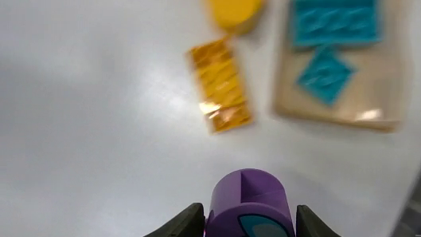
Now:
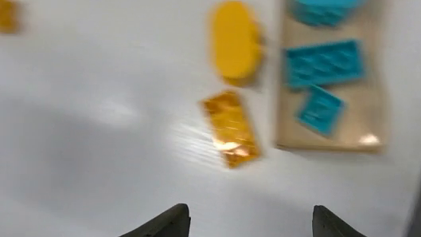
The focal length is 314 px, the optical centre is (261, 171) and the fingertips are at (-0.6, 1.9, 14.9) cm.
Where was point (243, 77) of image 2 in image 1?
[242, 25]
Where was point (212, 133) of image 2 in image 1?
[196, 91]
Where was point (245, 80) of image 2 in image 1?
[243, 29]
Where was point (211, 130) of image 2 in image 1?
[195, 87]
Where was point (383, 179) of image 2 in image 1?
[384, 161]
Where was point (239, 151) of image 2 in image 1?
[227, 114]
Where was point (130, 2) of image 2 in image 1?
out of view
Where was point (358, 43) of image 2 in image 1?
[379, 1]
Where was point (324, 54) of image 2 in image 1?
[338, 10]
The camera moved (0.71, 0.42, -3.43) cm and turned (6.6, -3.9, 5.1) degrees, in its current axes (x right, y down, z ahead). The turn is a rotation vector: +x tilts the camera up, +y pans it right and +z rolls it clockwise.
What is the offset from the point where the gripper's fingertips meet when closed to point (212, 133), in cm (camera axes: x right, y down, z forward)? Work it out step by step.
Match in image 1: (196, 91)
Lens distortion: small
Corrected for the turn = (196, 91) rotated by (-6.6, 3.9, -5.1) degrees = (214, 134)
Parallax in x = 214 − 212 = 2 px, too small to triangulate
Depth by eye ≈ 26.7 cm
Right of the camera = (x − centre x) × depth ÷ focal length = (212 − 261) × 26.7 ÷ 314 = -4.2 cm
Down from the camera = (y − centre y) × depth ÷ focal length = (133 − 171) × 26.7 ÷ 314 = -3.2 cm
Offset = (right, down, depth) − fingertips = (-4.2, -3.2, 26.7) − (-0.6, 1.9, 14.9) = (-3.6, -5.1, 11.8) cm
Between the fingers? no
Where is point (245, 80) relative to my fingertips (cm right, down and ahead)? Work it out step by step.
Match in image 1: (243, 29)
Lens distortion: small
Corrected for the turn = (243, 29) rotated by (-6.6, 3.9, -5.1) degrees = (254, 72)
Parallax in x = 254 − 245 = 9 px, too small to triangulate
Depth by eye ≈ 26.9 cm
Right of the camera = (x − centre x) × depth ÷ focal length = (245 − 261) × 26.9 ÷ 314 = -1.4 cm
Down from the camera = (y − centre y) × depth ÷ focal length = (80 − 171) × 26.9 ÷ 314 = -7.8 cm
Offset = (right, down, depth) − fingertips = (-1.4, -7.8, 26.9) − (-0.6, 1.9, 14.9) = (-0.8, -9.7, 12.0) cm
Between the fingers? no
